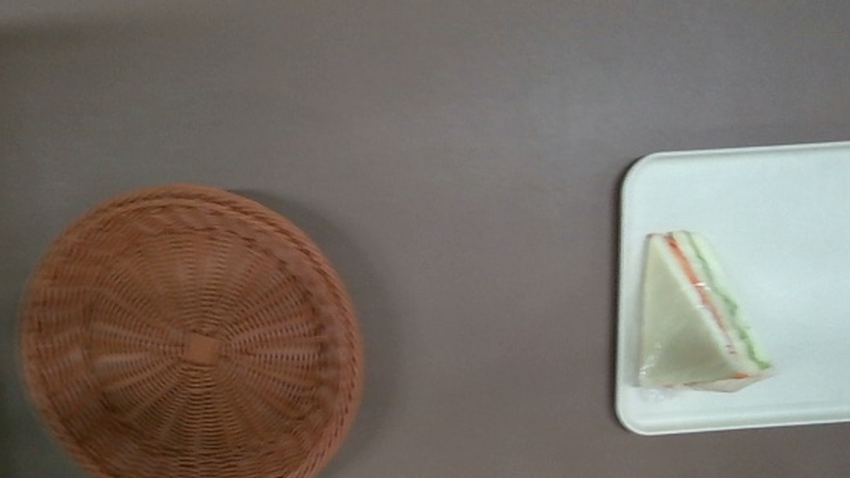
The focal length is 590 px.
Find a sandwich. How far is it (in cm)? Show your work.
Location: (696, 332)
Endpoints: (705, 243), (705, 390)
Span in the image = 390 - 243 = 147 px
Real span ≈ 13.9 cm
Distance from the camera = focal length · real span / span in the image = 590 · 13.9 / 147 = 55.8 cm
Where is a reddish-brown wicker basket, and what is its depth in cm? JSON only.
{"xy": [191, 348], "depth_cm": 55.0}
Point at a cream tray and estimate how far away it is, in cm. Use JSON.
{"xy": [817, 225], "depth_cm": 53.7}
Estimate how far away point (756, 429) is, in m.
0.58
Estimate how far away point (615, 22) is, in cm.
49.9
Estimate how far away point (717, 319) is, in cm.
54.7
